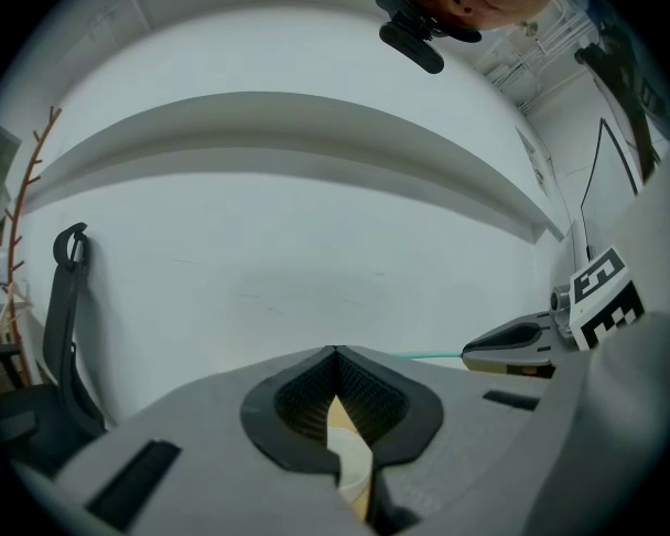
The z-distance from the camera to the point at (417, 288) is 20.1 in.
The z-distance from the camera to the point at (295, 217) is 17.5 in.
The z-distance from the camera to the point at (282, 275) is 16.9 in.
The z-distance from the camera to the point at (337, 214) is 18.5 in.
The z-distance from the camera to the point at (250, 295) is 16.2 in.
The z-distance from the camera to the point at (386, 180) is 20.1 in.
